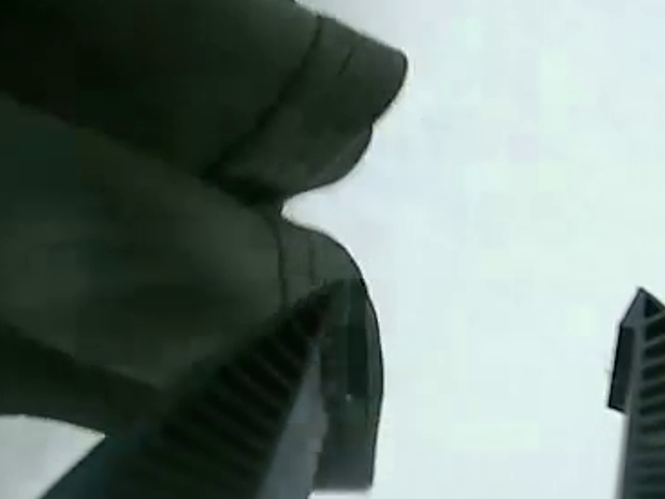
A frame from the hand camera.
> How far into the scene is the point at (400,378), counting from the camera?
The point at (400,378) has a depth from the camera of 8.0 inches.
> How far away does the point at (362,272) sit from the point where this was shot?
The camera is separated from the point at (362,272) by 7.6 inches.
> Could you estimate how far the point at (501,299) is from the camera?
The point at (501,299) sits 7.9 inches from the camera.
